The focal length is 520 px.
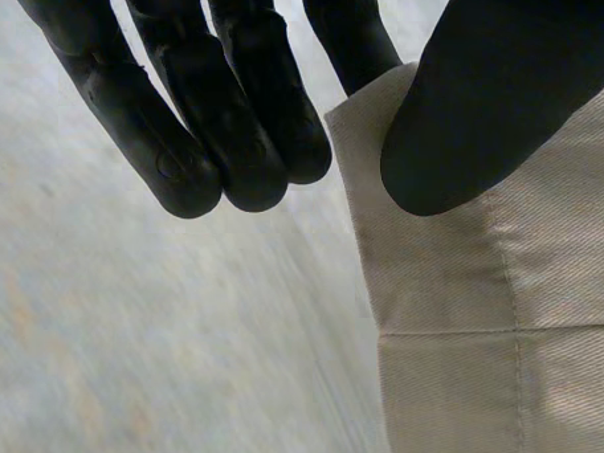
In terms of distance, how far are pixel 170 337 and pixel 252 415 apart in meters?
0.130

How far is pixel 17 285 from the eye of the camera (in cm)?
59.8

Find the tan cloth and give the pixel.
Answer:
[551,359]

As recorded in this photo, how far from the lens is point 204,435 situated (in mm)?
587

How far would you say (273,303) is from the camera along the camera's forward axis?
626mm

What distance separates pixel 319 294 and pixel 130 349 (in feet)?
0.746

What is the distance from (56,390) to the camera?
1.912 feet

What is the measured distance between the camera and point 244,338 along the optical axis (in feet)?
2.016

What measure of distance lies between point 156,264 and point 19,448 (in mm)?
241

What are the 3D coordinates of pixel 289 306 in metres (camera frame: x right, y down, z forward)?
(-0.015, 0.096, 0.628)

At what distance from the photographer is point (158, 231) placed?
0.628m

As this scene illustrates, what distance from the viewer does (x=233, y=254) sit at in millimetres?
631

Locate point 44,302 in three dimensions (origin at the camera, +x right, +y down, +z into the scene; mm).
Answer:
(-293, 87, 598)

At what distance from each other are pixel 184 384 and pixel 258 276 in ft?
0.489

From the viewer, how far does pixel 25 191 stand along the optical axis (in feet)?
2.031
